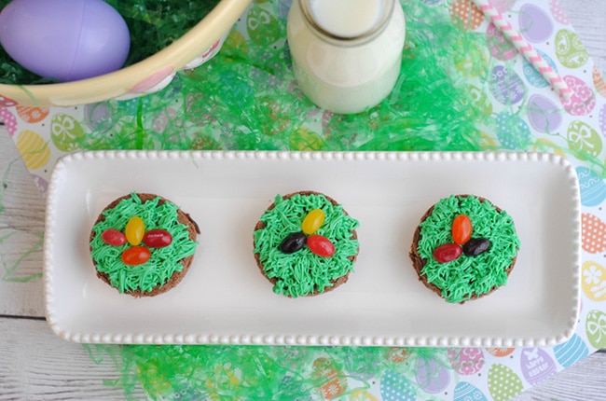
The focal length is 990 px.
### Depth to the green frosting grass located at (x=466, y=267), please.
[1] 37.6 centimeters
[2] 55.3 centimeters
[2]

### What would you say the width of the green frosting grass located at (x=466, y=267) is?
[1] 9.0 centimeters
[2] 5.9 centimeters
[2]

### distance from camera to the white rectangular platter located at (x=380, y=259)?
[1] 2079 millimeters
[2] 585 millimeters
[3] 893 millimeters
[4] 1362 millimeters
[2]

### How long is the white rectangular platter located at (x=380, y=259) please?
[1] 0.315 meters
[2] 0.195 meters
[1]

